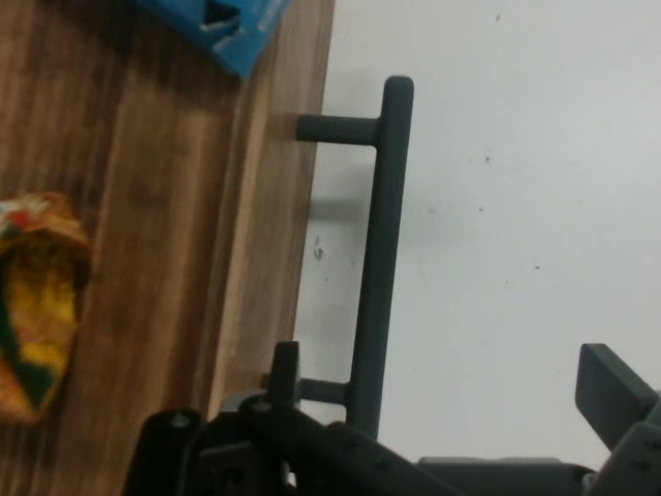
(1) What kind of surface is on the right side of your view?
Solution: It is a plain, pale surface with a few small dark specks and marks.
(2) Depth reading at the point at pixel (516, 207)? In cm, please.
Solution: Roughly 35 centimeters.
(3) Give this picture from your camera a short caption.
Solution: A robot gripper hovers near a dark bar handle on a wood-grain edge.
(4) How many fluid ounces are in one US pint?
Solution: 16 US fluid ounces
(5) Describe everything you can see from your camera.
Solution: A brown wood-grain piece with a dark bar handle on its edge fills the left and middle of the view, next to a pale, speckled surface. A blue item is partly in view at the top, and a colourful orange, yellow and green item is at the left edge. Your dark gripper fingers show along the bottom.
